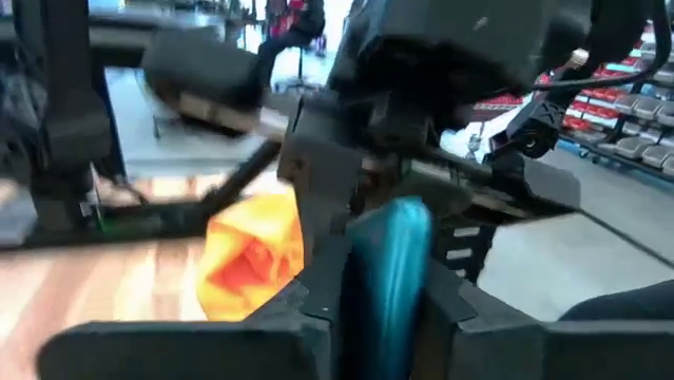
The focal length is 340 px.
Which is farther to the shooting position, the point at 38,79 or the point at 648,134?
the point at 648,134

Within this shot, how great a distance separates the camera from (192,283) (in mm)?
360

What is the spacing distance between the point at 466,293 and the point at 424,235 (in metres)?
0.014

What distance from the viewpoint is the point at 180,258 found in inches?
15.47

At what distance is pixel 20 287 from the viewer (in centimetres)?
33.2

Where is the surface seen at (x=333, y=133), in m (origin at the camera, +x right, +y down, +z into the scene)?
(-0.001, -0.023, 0.142)

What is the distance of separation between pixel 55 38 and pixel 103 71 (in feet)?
0.256

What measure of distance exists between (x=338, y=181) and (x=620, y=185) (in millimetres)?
3633

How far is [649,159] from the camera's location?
294.6cm

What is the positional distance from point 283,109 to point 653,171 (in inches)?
154.53

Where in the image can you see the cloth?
[254, 259]

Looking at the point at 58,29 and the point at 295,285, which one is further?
the point at 58,29

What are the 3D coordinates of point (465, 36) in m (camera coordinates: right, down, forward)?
(0.037, -0.044, 0.098)

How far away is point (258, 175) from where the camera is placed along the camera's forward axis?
0.425 meters

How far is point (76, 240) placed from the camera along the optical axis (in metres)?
0.383

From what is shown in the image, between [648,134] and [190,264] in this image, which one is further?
[648,134]

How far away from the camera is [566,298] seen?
1515mm

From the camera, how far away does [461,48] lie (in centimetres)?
9.9
